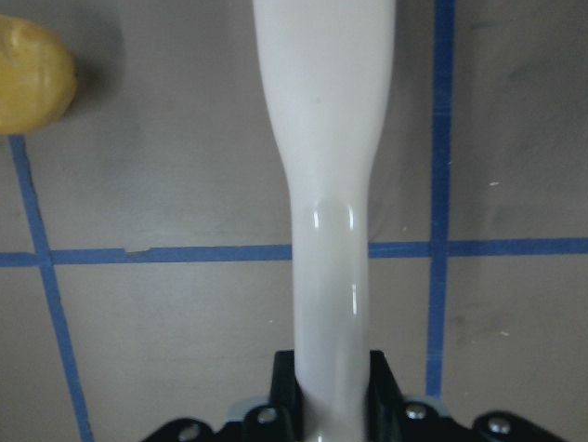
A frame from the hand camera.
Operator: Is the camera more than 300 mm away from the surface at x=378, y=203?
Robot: no
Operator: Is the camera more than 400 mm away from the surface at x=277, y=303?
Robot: no
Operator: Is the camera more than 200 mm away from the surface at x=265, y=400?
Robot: no
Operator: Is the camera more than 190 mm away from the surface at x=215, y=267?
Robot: yes
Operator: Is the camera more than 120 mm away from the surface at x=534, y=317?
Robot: yes
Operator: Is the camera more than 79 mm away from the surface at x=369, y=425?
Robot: yes
